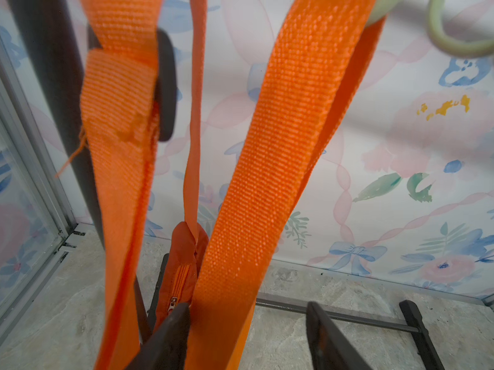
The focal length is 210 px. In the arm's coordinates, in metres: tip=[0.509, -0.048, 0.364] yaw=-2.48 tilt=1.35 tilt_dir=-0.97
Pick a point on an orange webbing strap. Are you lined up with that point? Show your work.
Orange webbing strap: at (316, 68)
Spot straight below the gripper: (249, 310)
Error right in the picture ~ -0.004 m
Error up in the picture ~ 0.026 m
Picture right, in the arm's axes = (cos(yaw), sin(yaw)) = (cos(-2.48), sin(-2.48)) = (-0.789, -0.614)
Picture up, in the arm's axes = (-sin(yaw), cos(yaw)) = (0.614, -0.789)
Move = error right * picture right + error up * picture up = -0.004 * (-0.789, -0.614) + 0.026 * (0.614, -0.789) = (0.019, -0.018) m
Target = tip + move = (0.509, -0.048) + (0.019, -0.018) = (0.528, -0.066) m
Length of the move = sqrt(0.019**2 + (-0.018)**2) = 0.026 m
Lined up (within 0.02 m)? 0.026 >= 0.02, so no
